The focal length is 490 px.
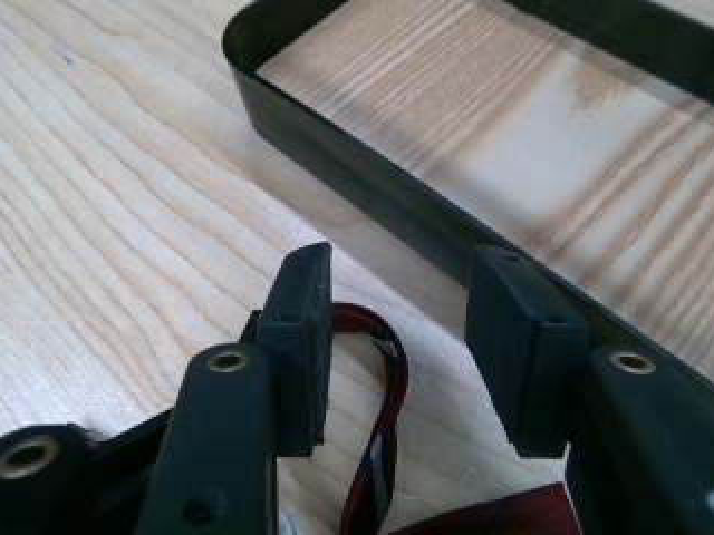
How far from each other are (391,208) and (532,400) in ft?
0.228

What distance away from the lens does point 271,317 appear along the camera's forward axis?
7.5 centimetres

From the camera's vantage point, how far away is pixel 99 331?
0.135 meters

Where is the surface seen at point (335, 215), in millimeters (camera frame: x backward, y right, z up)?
(-148, -6, 16)

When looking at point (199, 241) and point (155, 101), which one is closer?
point (199, 241)

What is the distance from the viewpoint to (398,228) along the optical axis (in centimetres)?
13.8

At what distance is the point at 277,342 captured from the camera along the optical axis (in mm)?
73

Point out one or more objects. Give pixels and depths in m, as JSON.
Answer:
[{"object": "dark-red strap", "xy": [393, 391], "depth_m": 0.121}, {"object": "black tray", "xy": [358, 168], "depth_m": 0.128}]

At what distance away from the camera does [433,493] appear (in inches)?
4.46

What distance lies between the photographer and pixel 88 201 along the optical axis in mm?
155

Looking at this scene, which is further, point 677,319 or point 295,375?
point 677,319

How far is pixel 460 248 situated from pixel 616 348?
0.181 feet

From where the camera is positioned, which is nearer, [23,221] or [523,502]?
[523,502]

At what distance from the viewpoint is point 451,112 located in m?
0.152

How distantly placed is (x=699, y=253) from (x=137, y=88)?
18.8 cm

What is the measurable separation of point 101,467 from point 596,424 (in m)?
0.064

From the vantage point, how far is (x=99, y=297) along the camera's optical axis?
139 millimetres

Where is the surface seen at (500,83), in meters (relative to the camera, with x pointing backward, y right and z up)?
(-0.156, 0.047, 0.060)
